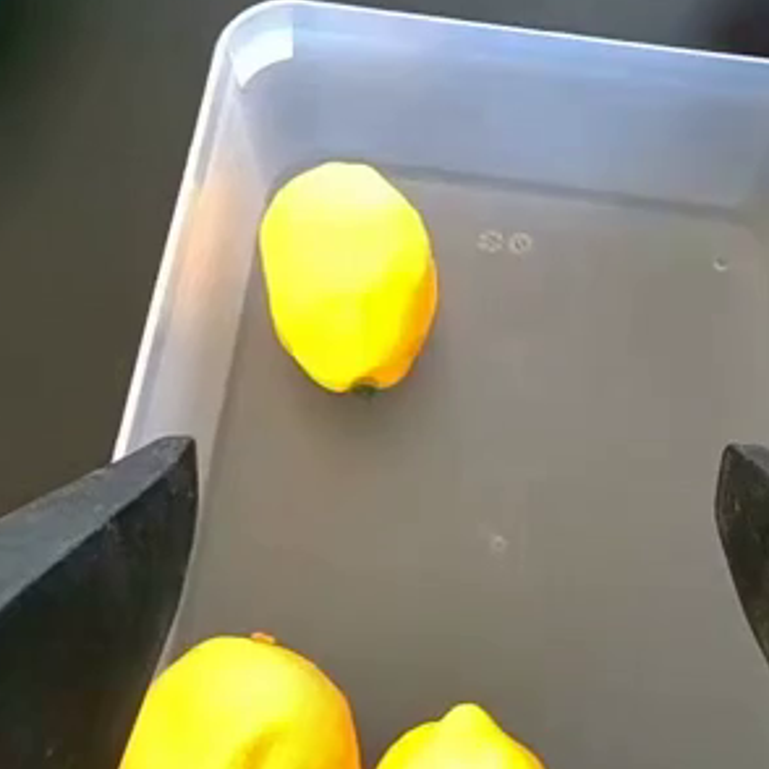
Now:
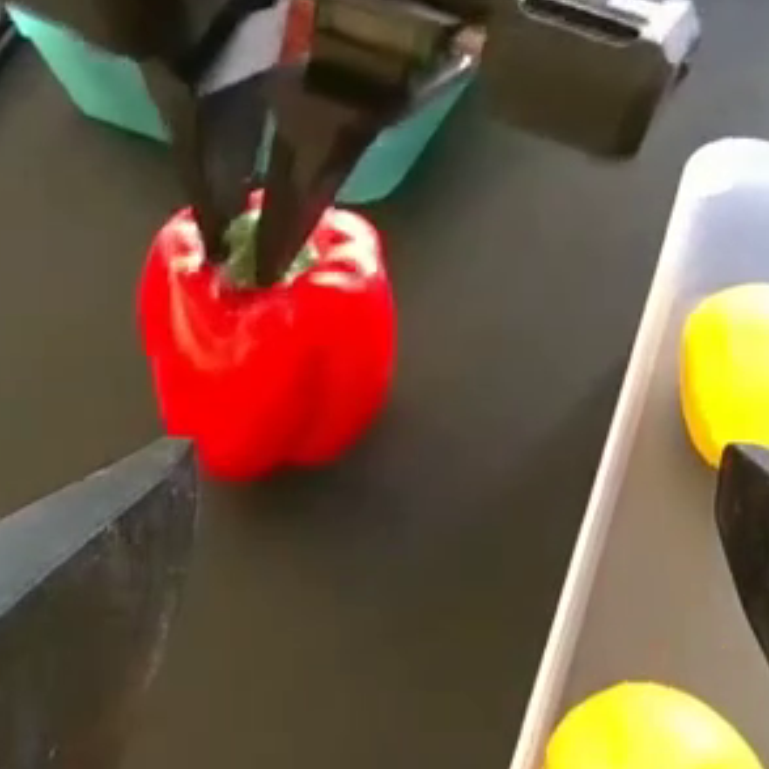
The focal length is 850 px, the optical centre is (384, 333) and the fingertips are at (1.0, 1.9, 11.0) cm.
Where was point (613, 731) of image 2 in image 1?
[182, 704]
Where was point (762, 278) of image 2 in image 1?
[334, 155]
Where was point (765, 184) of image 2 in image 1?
[326, 49]
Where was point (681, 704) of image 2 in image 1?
[256, 658]
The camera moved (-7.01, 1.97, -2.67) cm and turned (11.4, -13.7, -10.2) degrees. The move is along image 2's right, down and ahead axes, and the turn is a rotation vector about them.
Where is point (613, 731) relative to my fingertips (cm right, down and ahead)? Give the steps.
Same point in image 1: (182, 704)
Lens distortion: small
Corrected for the turn = (182, 704) rotated by (-11.4, 13.7, 10.2) degrees = (296, 879)
Parallax in x = 296 - 613 = -317 px
Pixels from centre = 296 - 384 = -88 px
Depth = (focal length × move right - pixels from centre × move ahead) / parallax = (850 × (-7.01) - (-88) × (-2.67)) / (-317) = (-5958.5 - 234.96) / (-317) = -6193.46 / (-317) = 19.5 cm
Right of the camera = (x - centre x) × depth / focal length = (613 - 384) × 19.5 / 850 = 5.3 cm
Down from the camera = (y - centre y) × depth / focal length = (731 - 333) × 19.5 / 850 = 9.1 cm
Offset = (right, down, depth) - fingertips = (5.3, 9.1, 19.5) - (1.0, 1.9, 11.0) = (4.3, 7.2, 8.5) cm
Would closing now pinch that exact spot? no
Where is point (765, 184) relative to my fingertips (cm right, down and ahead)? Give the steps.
Same point in image 1: (326, 49)
Lens distortion: small
Corrected for the turn = (326, 49) rotated by (-11.4, 13.7, 10.2) degrees = (564, 236)
Parallax in x = 564 - 765 = -201 px
Pixels from centre = 564 - 384 = 180 px
Depth = (focal length × move right - pixels from centre × move ahead) / parallax = (850 × (-7.01) - 180 × (-2.67)) / (-201) = (-5958.5 - (-480.6)) / (-201) = -5477.9 / (-201) = 27.3 cm
Right of the camera = (x - centre x) × depth / focal length = (765 - 384) × 27.3 / 850 = 12.2 cm
Down from the camera = (y - centre y) × depth / focal length = (184 - 333) × 27.3 / 850 = -4.8 cm
Offset = (right, down, depth) - fingertips = (12.2, -4.8, 27.3) - (1.0, 1.9, 11.0) = (11.2, -6.7, 16.3) cm
Would closing now pinch that exact spot? no
